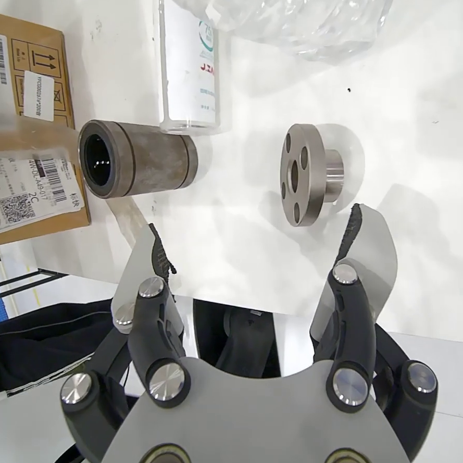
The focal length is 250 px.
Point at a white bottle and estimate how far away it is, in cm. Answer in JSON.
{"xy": [193, 76], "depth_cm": 16.2}
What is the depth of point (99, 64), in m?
0.260
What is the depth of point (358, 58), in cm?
13.4
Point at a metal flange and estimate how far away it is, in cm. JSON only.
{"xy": [308, 175], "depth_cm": 11.8}
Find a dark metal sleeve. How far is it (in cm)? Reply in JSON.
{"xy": [135, 157], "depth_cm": 16.2}
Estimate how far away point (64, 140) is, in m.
0.296
